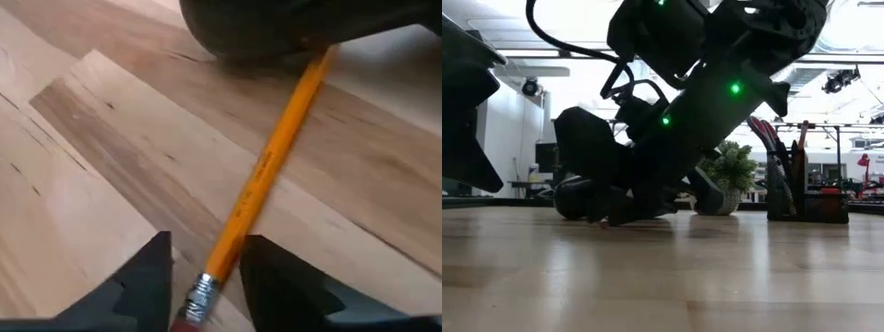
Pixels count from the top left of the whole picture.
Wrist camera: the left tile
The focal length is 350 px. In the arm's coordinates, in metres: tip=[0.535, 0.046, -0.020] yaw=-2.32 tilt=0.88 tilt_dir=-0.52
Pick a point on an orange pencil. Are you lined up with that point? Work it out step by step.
Orange pencil: pixel (262, 177)
Going straight down, the gripper lands at: (211, 243)
Offset right in the image ≈ 0.018 m
Offset up in the image ≈ 0.011 m
Image right, in the arm's axes = (cos(yaw), sin(yaw)) = (cos(-2.32), sin(-2.32)) = (-0.681, -0.732)
Image up, in the arm's axes = (-sin(yaw), cos(yaw)) = (0.732, -0.681)
Move = offset right * image right + offset up * image up = 0.018 * (-0.681, -0.732) + 0.011 * (0.732, -0.681) = (-0.004, -0.021) m
Goal = tip + move = (0.535, 0.046) + (-0.004, -0.021) = (0.531, 0.025) m
Length of the move = sqrt((-0.004)^2 + (-0.021)^2) = 0.021 m
Lined up (within 0.02 m)? 0.021 >= 0.02, so no
